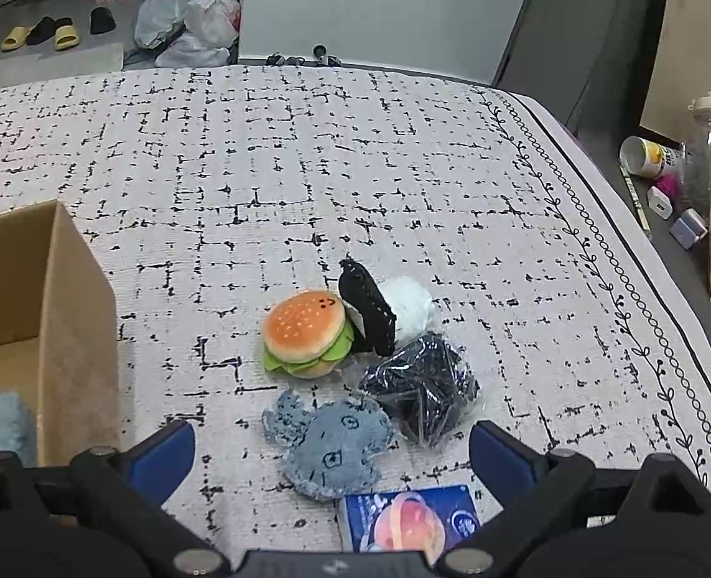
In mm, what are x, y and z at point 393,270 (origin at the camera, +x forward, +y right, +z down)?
(341, 28, -14)

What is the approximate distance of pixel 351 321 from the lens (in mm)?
261

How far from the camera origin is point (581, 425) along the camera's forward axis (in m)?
0.283

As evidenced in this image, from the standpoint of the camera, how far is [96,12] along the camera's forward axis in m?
1.510

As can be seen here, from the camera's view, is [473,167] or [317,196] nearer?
[317,196]

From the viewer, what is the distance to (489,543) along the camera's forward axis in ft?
0.205

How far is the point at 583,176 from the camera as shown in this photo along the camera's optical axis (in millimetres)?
482

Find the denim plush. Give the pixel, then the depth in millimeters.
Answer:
(331, 451), 220 millimeters

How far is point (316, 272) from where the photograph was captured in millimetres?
330

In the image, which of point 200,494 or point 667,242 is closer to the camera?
point 200,494

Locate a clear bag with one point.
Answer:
(425, 389)

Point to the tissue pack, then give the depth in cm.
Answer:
[412, 516], 20.6 cm

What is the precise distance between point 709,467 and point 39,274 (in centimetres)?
47.6

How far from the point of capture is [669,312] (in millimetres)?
368

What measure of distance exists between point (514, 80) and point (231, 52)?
97.0 cm

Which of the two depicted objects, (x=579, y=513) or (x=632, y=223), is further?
(x=632, y=223)

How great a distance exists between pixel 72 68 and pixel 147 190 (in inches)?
56.98

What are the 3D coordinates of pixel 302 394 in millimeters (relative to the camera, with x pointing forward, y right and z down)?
(261, -30, 61)

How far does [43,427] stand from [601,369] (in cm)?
35.6

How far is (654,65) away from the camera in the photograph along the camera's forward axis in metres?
0.534
